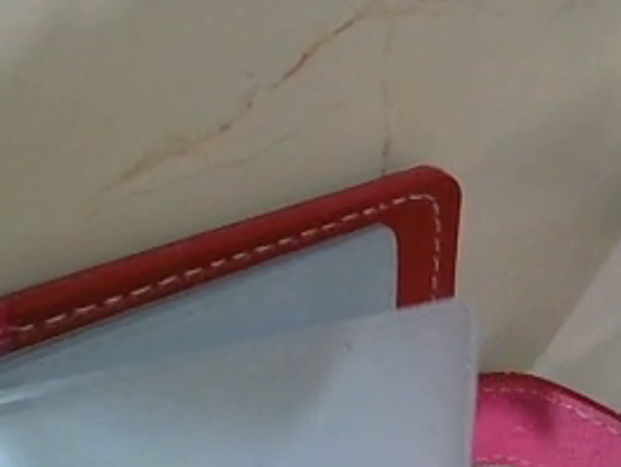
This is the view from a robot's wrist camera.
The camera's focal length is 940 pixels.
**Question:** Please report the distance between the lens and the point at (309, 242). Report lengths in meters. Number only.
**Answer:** 0.112

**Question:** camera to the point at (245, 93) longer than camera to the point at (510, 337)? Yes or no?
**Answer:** No.

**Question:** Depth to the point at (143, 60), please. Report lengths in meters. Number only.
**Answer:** 0.093

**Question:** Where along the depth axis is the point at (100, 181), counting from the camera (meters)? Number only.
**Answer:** 0.095

